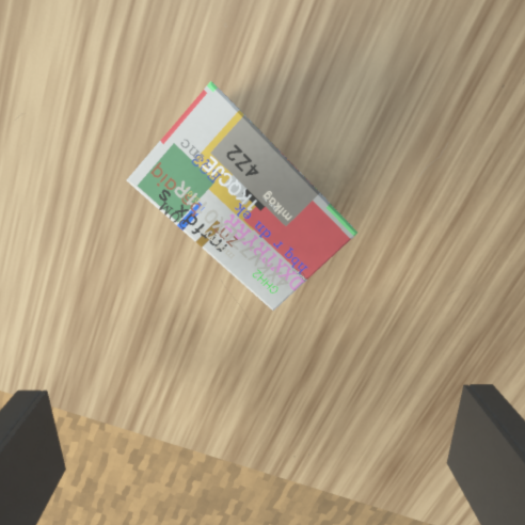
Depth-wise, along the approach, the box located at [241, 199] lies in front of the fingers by 0.051 m.
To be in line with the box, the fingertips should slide 0.004 m left.
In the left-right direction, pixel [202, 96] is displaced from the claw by 0.015 m left.
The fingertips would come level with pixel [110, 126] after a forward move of 0.118 m.
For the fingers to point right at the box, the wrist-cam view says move up.
